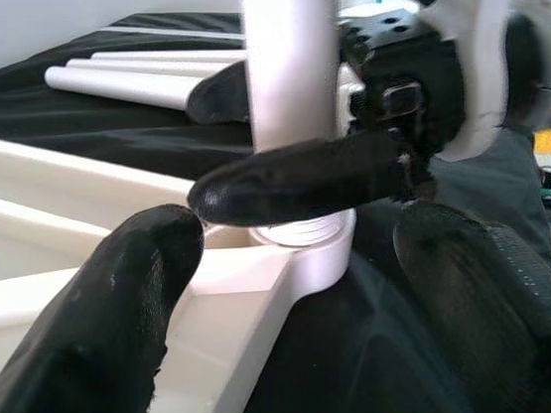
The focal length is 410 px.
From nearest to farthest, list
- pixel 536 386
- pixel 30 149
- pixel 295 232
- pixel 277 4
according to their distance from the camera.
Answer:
pixel 536 386 < pixel 277 4 < pixel 295 232 < pixel 30 149

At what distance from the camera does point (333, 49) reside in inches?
5.55

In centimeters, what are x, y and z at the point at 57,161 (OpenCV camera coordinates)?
(-13.7, -2.8, 24.6)

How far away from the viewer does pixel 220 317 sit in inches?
6.82

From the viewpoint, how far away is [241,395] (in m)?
0.16

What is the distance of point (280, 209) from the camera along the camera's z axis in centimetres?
12.7

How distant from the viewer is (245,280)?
0.18 metres

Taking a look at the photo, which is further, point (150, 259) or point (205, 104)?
point (205, 104)

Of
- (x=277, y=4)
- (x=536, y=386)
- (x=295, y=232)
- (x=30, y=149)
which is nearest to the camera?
(x=536, y=386)

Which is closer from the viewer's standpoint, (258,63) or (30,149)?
(258,63)

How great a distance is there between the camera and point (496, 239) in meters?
0.07

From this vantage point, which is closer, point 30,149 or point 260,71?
point 260,71

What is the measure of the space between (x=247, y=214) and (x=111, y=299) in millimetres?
68

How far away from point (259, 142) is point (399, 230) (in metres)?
0.08

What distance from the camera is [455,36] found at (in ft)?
0.45

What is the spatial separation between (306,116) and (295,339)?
10.3 cm

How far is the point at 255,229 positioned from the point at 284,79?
73 millimetres

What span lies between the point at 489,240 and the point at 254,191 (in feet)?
0.23

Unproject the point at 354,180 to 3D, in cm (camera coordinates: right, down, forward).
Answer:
(2.5, -0.8, 12.8)

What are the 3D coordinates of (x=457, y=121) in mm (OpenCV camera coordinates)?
(66, -31, 147)

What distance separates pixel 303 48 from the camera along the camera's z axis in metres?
0.14

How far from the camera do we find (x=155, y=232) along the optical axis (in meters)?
0.08

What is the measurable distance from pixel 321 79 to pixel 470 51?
0.166 feet
